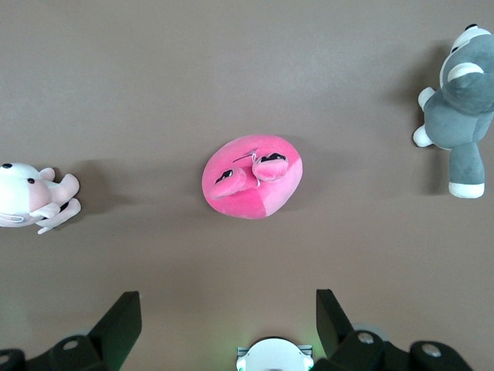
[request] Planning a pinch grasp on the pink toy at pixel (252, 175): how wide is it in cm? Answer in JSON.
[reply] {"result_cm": 17.6}
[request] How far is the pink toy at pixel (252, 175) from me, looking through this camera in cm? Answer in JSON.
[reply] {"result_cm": 46.6}
